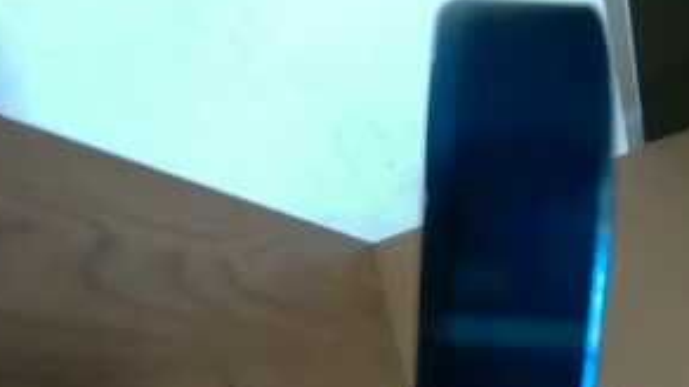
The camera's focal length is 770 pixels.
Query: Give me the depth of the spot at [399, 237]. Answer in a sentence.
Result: I'd say 40.5 in.
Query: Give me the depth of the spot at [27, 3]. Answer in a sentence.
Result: I'd say 15.6 in.
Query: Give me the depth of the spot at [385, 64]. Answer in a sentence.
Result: I'd say 21.5 in.
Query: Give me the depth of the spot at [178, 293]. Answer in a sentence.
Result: I'd say 23.2 in.
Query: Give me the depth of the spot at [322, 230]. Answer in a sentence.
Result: I'd say 35.3 in.
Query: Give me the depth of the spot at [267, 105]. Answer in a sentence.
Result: I'd say 22.1 in.
